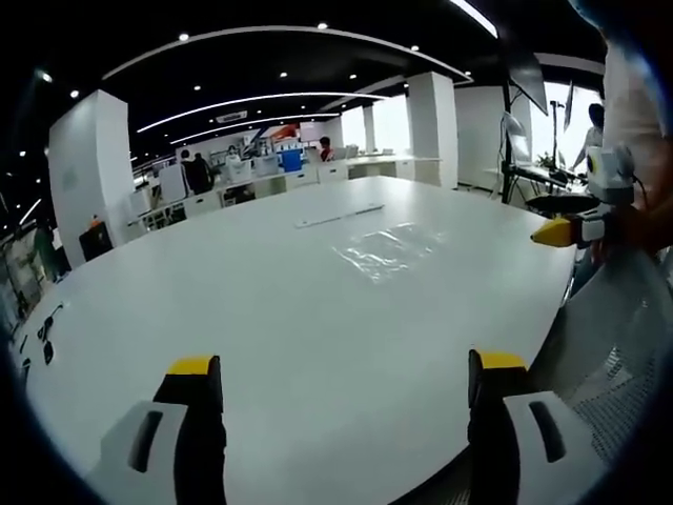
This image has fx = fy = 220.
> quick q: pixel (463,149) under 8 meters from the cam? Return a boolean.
True
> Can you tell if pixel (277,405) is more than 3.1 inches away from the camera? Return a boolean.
True
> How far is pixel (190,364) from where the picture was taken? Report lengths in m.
About 0.076 meters.
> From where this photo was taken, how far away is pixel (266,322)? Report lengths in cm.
About 27.4 centimeters.
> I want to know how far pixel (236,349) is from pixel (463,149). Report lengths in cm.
About 539.9 centimeters.
